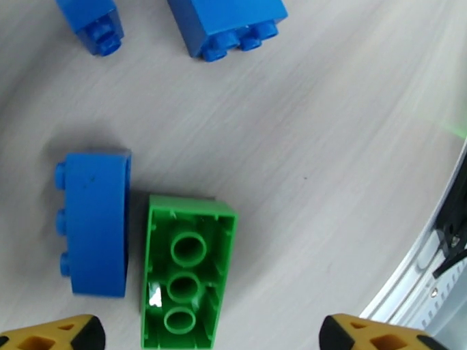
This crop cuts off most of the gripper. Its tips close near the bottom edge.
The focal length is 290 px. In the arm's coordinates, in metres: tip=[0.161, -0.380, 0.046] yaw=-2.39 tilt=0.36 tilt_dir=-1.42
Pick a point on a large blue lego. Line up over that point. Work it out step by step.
Large blue lego: pixel (92, 17)
Spot straight below the gripper: (198, 311)
Error right in the image ≈ -0.037 m
Error up in the image ≈ 0.106 m
Image right, in the arm's axes = (cos(yaw), sin(yaw)) = (cos(-2.39), sin(-2.39)) = (-0.731, -0.683)
Image up, in the arm's axes = (-sin(yaw), cos(yaw)) = (0.683, -0.731)
Move = error right · image right + error up · image up = -0.037 · (-0.731, -0.683) + 0.106 · (0.683, -0.731) = (0.099, -0.052) m
New position = tip + move = (0.161, -0.380) + (0.099, -0.052) = (0.260, -0.432) m
Length of the move = √(0.099² + (-0.052)²) = 0.112 m
Lined up before the move (within 0.02 m)? 0.112 ≥ 0.02, so no
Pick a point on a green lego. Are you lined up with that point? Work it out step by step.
Green lego: pixel (190, 235)
Spot straight below the gripper: (198, 311)
Error right in the image ≈ -0.003 m
Error up in the image ≈ 0.033 m
Image right, in the arm's axes = (cos(yaw), sin(yaw)) = (cos(-2.39), sin(-2.39)) = (-0.731, -0.683)
Image up, in the arm's axes = (-sin(yaw), cos(yaw)) = (0.683, -0.731)
Move = error right · image right + error up · image up = -0.003 · (-0.731, -0.683) + 0.033 · (0.683, -0.731) = (0.025, -0.022) m
New position = tip + move = (0.161, -0.380) + (0.025, -0.022) = (0.186, -0.402) m
Length of the move = √(0.025² + (-0.022)²) = 0.033 m
Lined up (within 0.02 m)? 0.033 ≥ 0.02, so no
